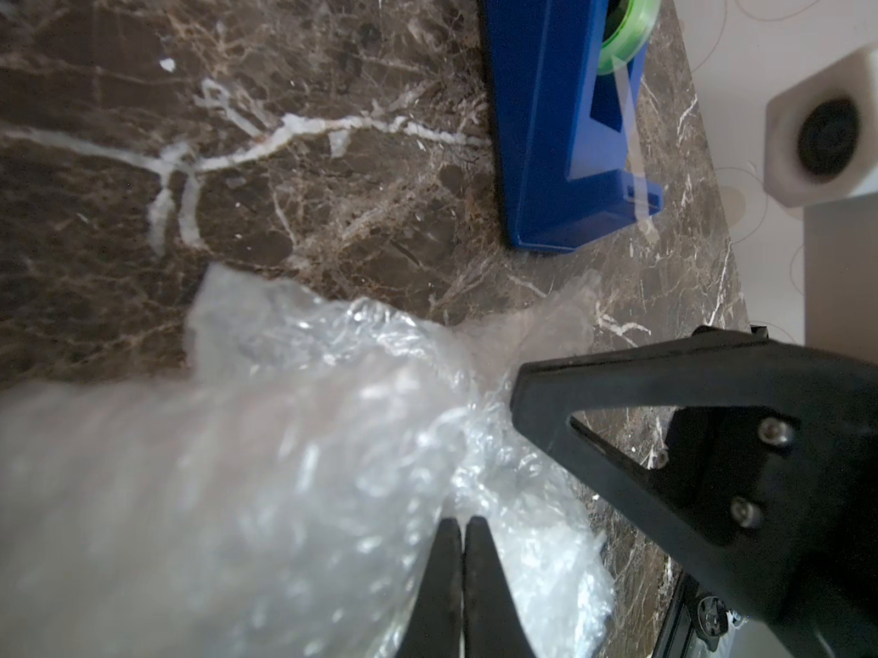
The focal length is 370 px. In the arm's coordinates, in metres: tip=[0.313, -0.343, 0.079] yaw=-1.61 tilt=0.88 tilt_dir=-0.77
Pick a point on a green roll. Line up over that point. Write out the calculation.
Green roll: at (633, 23)
Going straight down, the gripper lands at: (358, 484)
Error right in the image ~ 0.090 m
Error up in the image ~ 0.189 m
Image right, in the arm's axes = (cos(yaw), sin(yaw)) = (cos(-1.61), sin(-1.61)) = (-0.039, -0.999)
Image up, in the arm's axes = (-sin(yaw), cos(yaw)) = (0.999, -0.039)
Move = error right * image right + error up * image up = 0.090 * (-0.039, -0.999) + 0.189 * (0.999, -0.039) = (0.185, -0.097) m
New position = tip + move = (0.313, -0.343) + (0.185, -0.097) = (0.498, -0.440) m
Distance to move = sqrt(0.185**2 + (-0.097)**2) = 0.209 m
Lined up already (within 0.02 m)? 0.209 >= 0.02, so no
